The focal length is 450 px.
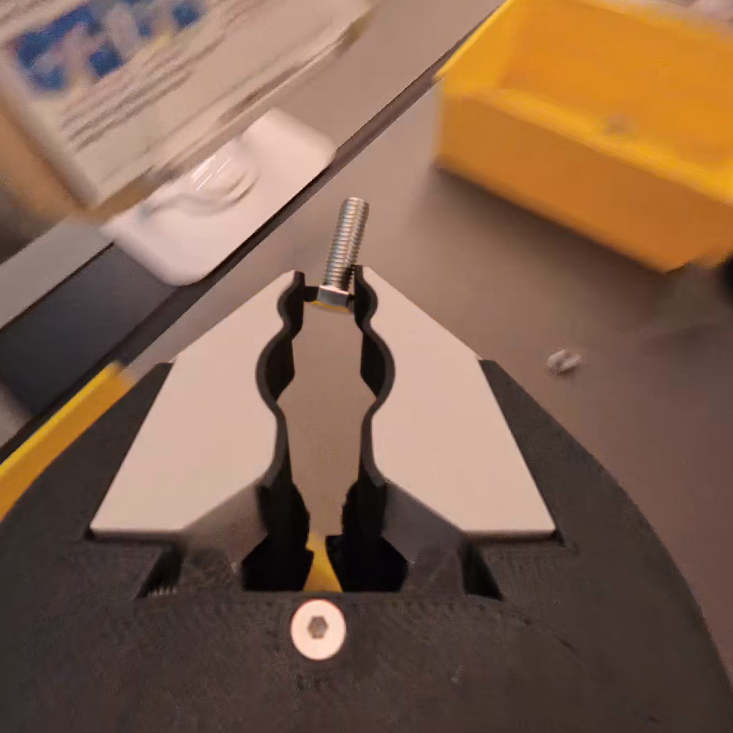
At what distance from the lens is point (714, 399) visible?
1.336 feet

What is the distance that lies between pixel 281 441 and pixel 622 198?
0.44 metres

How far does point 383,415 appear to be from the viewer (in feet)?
0.28

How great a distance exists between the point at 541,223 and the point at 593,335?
12.9 centimetres

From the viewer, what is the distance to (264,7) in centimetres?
29.4

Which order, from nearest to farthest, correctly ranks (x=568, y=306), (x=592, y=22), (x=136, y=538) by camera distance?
(x=136, y=538)
(x=568, y=306)
(x=592, y=22)

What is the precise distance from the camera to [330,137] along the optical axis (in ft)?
1.62

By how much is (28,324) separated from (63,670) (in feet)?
1.45

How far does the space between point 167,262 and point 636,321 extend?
0.44 meters

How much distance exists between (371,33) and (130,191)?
0.47 m

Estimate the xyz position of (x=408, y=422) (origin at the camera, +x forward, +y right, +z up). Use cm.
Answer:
(8.3, 0.7, -0.9)

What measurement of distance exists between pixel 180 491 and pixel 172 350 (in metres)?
0.35

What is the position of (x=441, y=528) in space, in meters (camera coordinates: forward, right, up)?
(0.069, 0.010, -0.023)

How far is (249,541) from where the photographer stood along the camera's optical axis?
0.247 feet

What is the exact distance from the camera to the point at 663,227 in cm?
41.1

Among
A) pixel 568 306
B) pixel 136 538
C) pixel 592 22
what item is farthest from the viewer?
pixel 592 22

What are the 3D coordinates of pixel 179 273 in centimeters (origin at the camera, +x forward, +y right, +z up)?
(41.2, -18.1, 9.1)

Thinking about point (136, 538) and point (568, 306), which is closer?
point (136, 538)

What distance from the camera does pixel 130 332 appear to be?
39.1 centimetres

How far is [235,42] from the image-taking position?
29.0 cm

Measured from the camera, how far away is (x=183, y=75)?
0.897 ft
